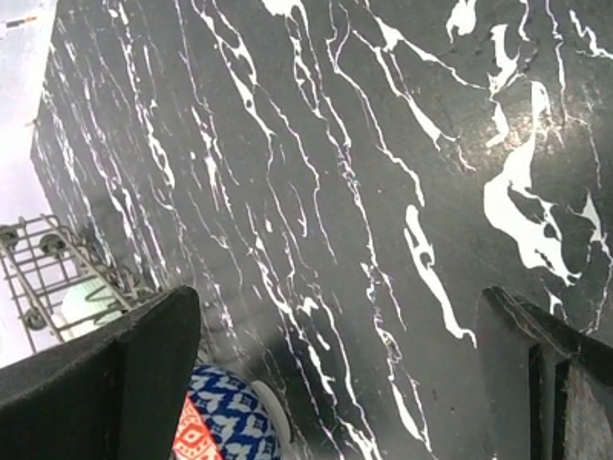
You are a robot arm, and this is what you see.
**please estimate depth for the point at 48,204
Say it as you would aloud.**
ninety-five centimetres

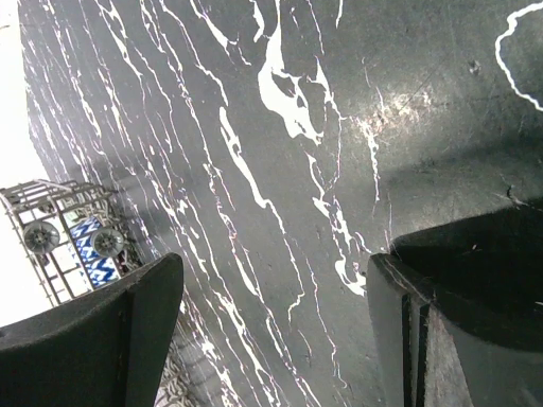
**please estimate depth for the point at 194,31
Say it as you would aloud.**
twenty centimetres

